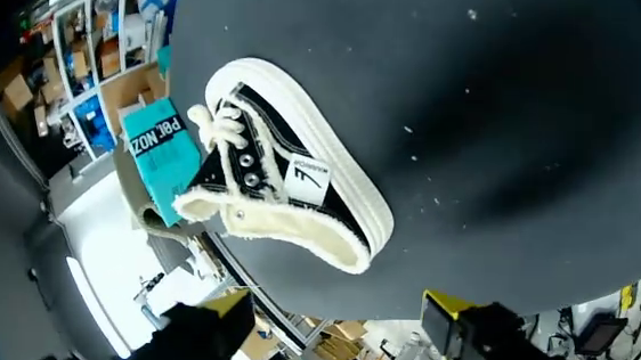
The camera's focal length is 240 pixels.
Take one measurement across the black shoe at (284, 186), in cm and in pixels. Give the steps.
Physical span: about 13.8 cm
Opposite edges: (268, 238), (312, 102)
Span in the image = sqrt((312 - 268)^2 + (238 - 102)^2) = 143 px
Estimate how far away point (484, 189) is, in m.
0.146
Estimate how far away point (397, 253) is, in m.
0.241
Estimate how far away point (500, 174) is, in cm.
13.3
